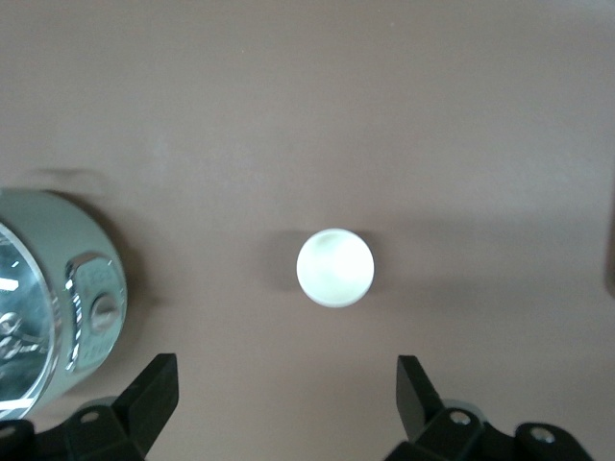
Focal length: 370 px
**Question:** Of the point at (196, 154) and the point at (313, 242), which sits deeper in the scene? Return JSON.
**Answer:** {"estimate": "point at (196, 154)"}

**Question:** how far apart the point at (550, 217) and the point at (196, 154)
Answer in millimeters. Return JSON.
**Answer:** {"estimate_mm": 430}

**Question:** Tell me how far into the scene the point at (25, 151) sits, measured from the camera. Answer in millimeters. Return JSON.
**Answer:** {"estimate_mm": 452}

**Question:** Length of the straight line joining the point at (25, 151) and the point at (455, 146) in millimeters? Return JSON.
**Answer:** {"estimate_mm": 521}

